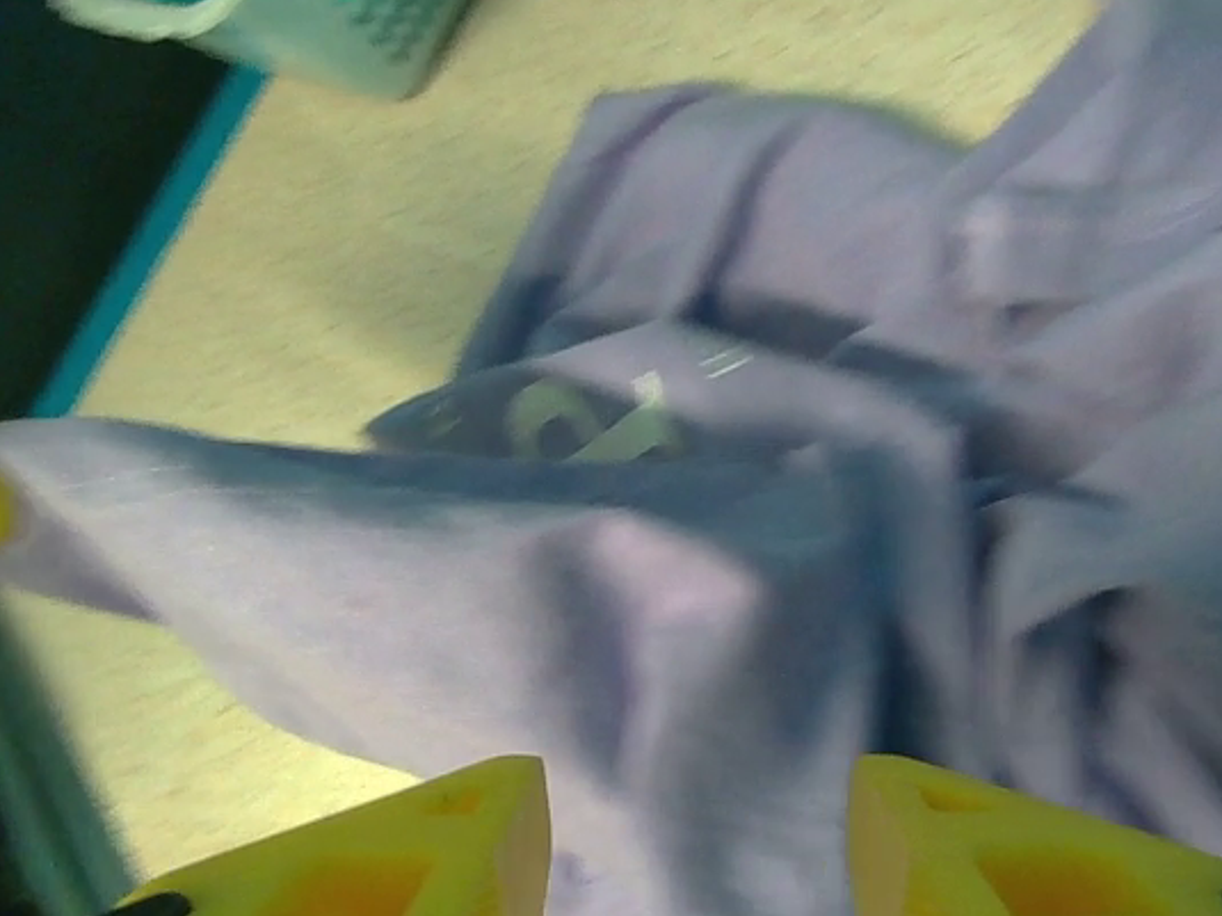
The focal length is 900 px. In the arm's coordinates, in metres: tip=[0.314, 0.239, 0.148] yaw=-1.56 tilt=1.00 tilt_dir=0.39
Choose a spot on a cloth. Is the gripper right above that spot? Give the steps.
Cloth: pixel (850, 435)
Going straight down, the gripper lands at: (1006, 842)
Gap right in the picture ≈ -0.008 m
Gap up in the picture ≈ 0.081 m
Picture right, in the arm's axes = (cos(yaw), sin(yaw)) = (cos(-1.56), sin(-1.56)) = (0.011, -1.000)
Picture up, in the arm's axes = (-sin(yaw), cos(yaw)) = (1.000, 0.011)
Move = gap right × picture right + gap up × picture up = -0.008 × (0.011, -1.000) + 0.081 × (1.000, 0.011) = (0.081, 0.009) m
Goal = tip + move = (0.314, 0.239) + (0.081, 0.009) = (0.395, 0.248) m
Length of the move = √(0.081² + 0.009²) = 0.081 m
Lined up (within 0.02 m)? 0.081 ≥ 0.02, so no
